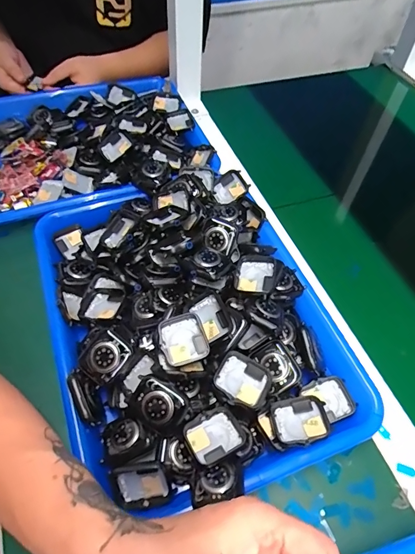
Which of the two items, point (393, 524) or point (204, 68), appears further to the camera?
point (204, 68)

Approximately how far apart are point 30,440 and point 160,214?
0.809 feet

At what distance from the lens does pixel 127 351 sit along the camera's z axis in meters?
0.329

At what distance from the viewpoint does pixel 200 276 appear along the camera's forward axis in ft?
1.156

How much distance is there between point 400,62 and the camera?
69.9 cm

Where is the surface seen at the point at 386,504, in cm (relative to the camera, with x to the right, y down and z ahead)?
(14.2, 17.9, 30.3)

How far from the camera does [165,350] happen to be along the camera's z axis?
319 millimetres

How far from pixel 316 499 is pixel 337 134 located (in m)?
0.699

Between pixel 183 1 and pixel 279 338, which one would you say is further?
pixel 183 1

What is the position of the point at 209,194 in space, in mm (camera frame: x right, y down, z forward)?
(3, -97, 453)

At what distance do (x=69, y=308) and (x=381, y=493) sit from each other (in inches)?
12.43

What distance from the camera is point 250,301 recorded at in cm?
34.2

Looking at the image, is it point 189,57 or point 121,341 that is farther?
point 189,57

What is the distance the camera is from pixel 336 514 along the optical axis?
301 millimetres

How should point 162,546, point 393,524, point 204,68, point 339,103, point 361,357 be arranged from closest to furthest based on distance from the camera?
1. point 162,546
2. point 393,524
3. point 361,357
4. point 339,103
5. point 204,68

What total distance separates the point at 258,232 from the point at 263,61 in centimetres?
105.3

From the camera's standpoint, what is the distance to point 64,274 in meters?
0.389

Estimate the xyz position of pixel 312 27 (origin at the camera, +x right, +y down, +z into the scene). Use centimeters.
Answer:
(34.3, -81.3, 125.1)

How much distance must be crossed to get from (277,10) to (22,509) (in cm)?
132.0

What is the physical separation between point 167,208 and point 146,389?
200 mm

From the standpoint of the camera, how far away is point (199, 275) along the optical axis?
1.157ft

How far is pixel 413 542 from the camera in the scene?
26.8cm

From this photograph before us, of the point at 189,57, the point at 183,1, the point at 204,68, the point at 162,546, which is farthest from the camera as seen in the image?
the point at 204,68
